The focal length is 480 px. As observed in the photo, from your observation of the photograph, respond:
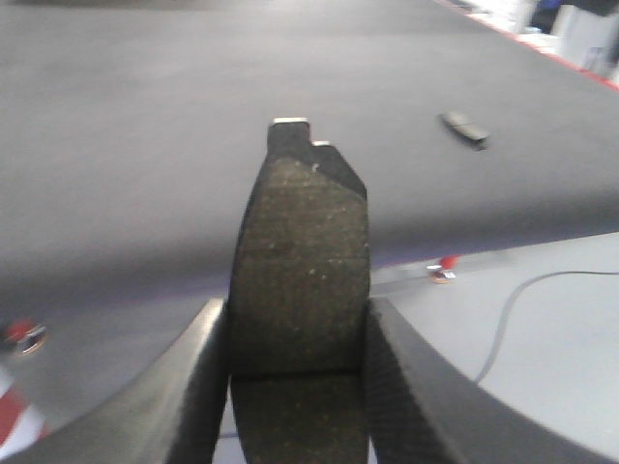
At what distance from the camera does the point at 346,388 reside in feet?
0.370

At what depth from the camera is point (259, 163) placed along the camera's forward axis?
2.040 feet

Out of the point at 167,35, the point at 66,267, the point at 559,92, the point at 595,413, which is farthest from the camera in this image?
the point at 595,413

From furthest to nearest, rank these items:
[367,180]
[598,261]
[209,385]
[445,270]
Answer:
[598,261] > [445,270] > [367,180] > [209,385]

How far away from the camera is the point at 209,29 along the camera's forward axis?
1069mm

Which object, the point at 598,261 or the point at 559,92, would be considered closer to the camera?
the point at 559,92

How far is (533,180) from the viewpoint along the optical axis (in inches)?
25.46

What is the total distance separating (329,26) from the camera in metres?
1.172

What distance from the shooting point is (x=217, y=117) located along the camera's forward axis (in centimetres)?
71.8

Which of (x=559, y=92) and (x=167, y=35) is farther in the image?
(x=167, y=35)

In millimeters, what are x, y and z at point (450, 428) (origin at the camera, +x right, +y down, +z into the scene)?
(21, 30, 65)

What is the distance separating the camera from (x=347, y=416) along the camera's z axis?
112mm

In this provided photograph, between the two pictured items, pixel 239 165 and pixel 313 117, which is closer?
pixel 239 165

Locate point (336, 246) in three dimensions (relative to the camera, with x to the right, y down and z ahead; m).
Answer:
(0.009, 0.009, 0.115)

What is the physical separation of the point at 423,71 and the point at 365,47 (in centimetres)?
15.9

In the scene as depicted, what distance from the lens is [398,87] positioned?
0.876 meters

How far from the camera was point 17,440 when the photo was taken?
2.424 feet

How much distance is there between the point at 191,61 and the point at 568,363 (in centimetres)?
140.7

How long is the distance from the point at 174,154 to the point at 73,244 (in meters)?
0.191

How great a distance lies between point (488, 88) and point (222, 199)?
61.5cm

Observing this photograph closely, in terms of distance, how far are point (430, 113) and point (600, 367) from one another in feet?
3.882

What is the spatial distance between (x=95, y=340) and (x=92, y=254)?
1.023 metres

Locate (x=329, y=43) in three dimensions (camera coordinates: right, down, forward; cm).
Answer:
(7.0, -37.3, 105.9)
